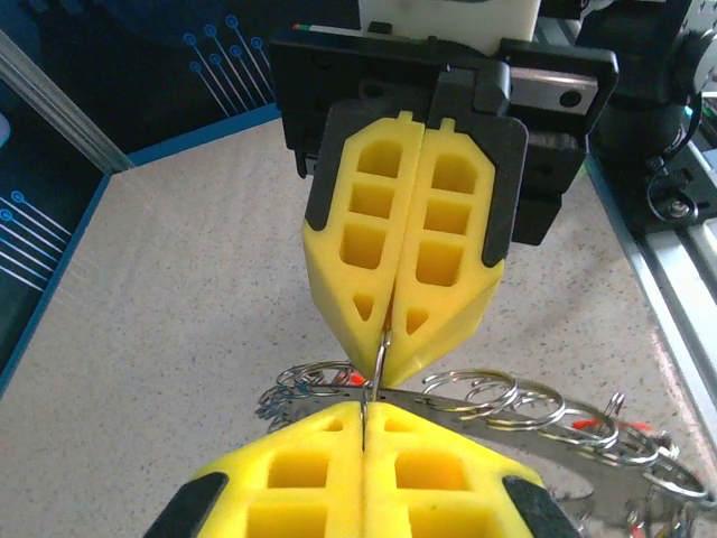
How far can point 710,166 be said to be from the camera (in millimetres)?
370

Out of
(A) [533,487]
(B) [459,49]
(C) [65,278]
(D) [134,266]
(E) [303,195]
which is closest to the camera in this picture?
(A) [533,487]

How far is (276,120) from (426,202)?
623mm

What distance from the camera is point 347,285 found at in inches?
4.11

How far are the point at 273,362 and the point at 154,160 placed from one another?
0.505 meters

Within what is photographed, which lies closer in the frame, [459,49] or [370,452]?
[370,452]

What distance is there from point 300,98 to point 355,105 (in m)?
0.029

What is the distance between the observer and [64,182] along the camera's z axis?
72.4cm

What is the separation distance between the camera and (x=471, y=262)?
0.103 metres

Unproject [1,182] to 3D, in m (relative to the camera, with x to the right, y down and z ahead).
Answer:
(-0.520, -0.126, 0.628)

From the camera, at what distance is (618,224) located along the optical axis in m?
0.374

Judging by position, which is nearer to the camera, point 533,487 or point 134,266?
point 533,487

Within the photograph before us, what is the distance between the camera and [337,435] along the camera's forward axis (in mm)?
75

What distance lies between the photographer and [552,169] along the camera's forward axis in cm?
14.4

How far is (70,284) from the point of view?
620mm

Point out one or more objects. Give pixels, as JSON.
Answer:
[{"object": "keyring", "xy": [380, 361]}]

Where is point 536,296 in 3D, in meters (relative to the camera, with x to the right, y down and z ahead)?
(0.148, 0.023, 0.363)

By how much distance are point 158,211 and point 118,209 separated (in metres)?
0.101
